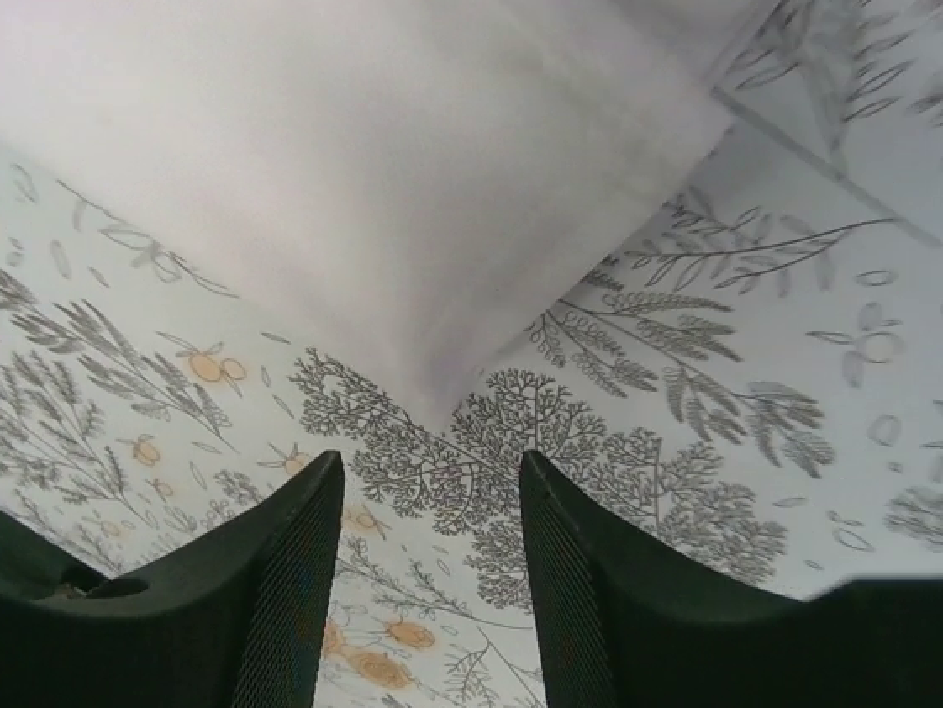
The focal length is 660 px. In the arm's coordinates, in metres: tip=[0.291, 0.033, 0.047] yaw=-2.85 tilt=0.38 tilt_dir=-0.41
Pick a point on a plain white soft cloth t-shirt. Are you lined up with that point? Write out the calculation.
Plain white soft cloth t-shirt: at (399, 153)
Spot straight below the gripper: (476, 361)
Error right in the image: about -0.020 m
Error up in the image: about 0.055 m
Image right, in the arm's axes = (cos(yaw), sin(yaw)) = (cos(-2.85), sin(-2.85)) = (-0.958, -0.287)
Image up, in the arm's axes = (-sin(yaw), cos(yaw)) = (0.287, -0.958)
Move = error right * image right + error up * image up = -0.020 * (-0.958, -0.287) + 0.055 * (0.287, -0.958) = (0.035, -0.047) m
Goal = tip + move = (0.291, 0.033) + (0.035, -0.047) = (0.326, -0.014) m
Length of the move = sqrt(0.035^2 + (-0.047)^2) = 0.059 m
Lined up (within 0.02 m)? 0.059 >= 0.02, so no
